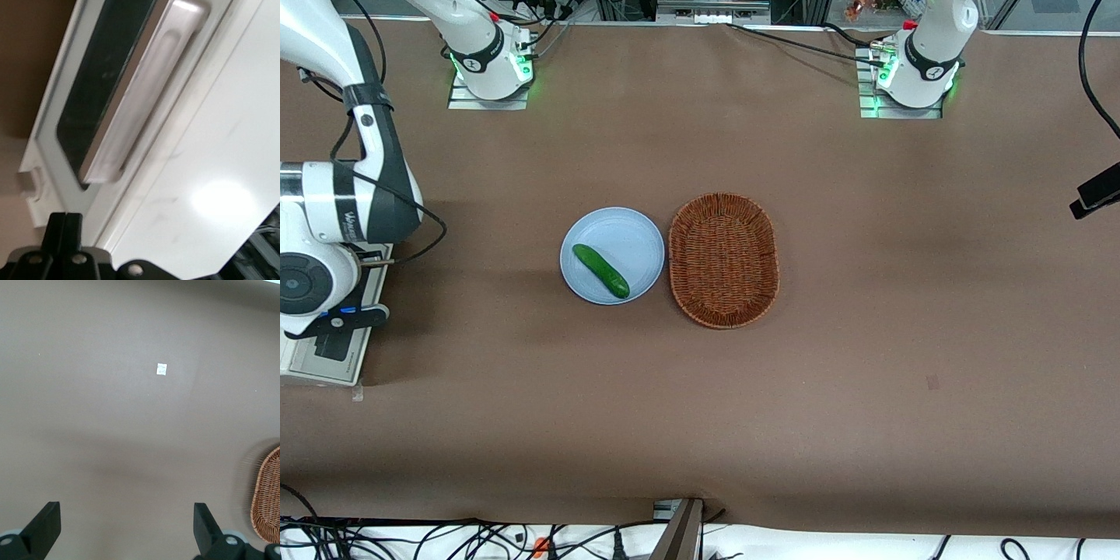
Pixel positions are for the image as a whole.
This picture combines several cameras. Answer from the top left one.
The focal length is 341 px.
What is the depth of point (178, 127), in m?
0.206
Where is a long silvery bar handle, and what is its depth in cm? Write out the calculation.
Pixel: (145, 87)
Endpoints: (120, 80), (157, 99)
Span in the image = √((157 - 120)² + (99 - 80)²) = 42 px
Actual span ≈ 2.6 cm
Distance from the camera = focal length × actual span / span in the image = 341 × 2.6 / 42 = 21.1 cm
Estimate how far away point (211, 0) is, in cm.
18.4
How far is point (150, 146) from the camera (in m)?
0.214
